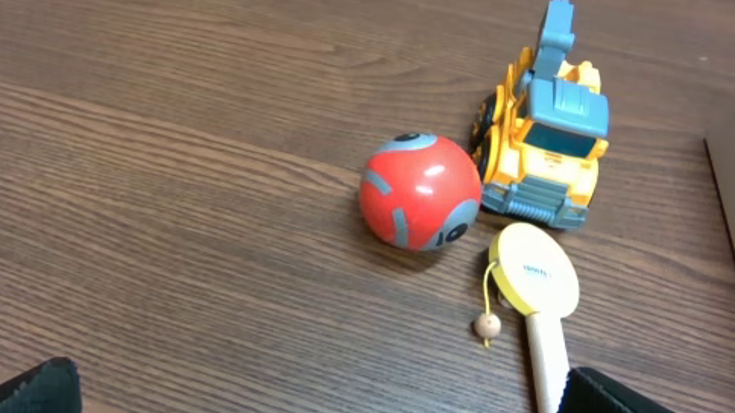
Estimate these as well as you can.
What's the camera depth reading for point (31, 205)? Use m. Leave out the unit. Answer: 0.238
Give the depth of the ball at (421, 189) relative to the camera. Use m. Leave out the unit. Answer: 0.221
Measure point (31, 205) to point (146, 263), straight line. Use m. Leave out the unit. Answer: 0.072
Identify whichever of point (668, 374) and point (658, 23) lies farther from the camera. Answer: point (658, 23)
Tell me the distance between the camera and point (330, 289). Use m. Leave out the unit. Answer: 0.239
How far away does point (119, 219) sit from the point where this was shot? Use m. Leave out the unit. Answer: 0.243
What's the camera depth reading for point (0, 195)? Use m. Leave out the unit. Answer: 0.239
How far is point (146, 263) from where the picture was taken? Use m. Leave out the unit. Answer: 0.230
